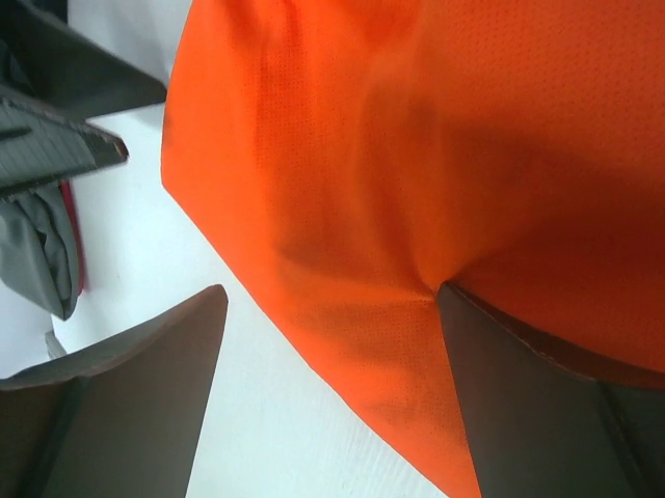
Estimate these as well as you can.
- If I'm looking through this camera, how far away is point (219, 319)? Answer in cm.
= 14
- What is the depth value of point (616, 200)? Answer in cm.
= 11
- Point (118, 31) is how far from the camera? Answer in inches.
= 11
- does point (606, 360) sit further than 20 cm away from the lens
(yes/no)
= no
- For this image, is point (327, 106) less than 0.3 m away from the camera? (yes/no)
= yes
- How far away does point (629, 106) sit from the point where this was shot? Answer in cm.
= 10
